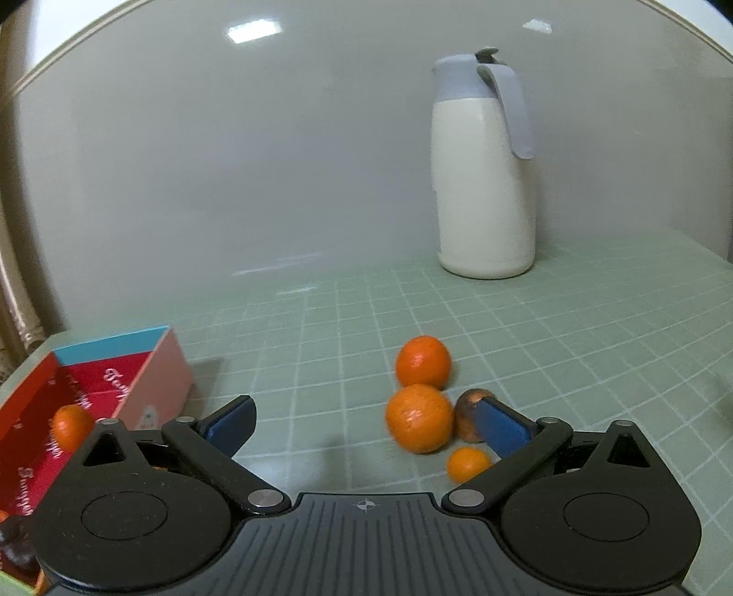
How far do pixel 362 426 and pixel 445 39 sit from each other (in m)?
0.493

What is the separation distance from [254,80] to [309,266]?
0.286 m

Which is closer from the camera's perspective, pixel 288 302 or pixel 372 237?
pixel 288 302

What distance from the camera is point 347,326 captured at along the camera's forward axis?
0.330 m

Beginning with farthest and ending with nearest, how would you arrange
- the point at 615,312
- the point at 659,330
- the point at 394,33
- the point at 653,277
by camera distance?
the point at 394,33 > the point at 653,277 > the point at 615,312 > the point at 659,330

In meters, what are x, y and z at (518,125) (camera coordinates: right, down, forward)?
(0.142, -0.176, 0.259)

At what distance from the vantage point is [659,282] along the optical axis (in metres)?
0.307

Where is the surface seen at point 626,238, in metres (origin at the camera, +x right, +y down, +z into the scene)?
(0.447, -0.133, 0.450)

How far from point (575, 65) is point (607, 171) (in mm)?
192

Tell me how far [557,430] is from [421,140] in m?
0.434

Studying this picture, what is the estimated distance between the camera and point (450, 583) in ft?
0.127

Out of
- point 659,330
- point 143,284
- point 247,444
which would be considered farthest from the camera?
point 143,284

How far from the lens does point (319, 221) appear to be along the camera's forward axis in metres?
0.463

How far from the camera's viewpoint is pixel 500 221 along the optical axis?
1.115 ft

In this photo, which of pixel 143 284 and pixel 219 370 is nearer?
pixel 219 370

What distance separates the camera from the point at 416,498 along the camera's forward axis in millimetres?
62

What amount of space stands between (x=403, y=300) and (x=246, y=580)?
0.335 metres

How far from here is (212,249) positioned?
1.538 feet

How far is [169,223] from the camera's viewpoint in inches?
17.55

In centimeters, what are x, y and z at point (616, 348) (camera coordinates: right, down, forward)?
(20.7, 2.7, 22.7)

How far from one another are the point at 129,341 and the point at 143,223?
29.0 cm

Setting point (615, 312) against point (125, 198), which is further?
point (125, 198)

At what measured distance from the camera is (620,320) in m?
0.259
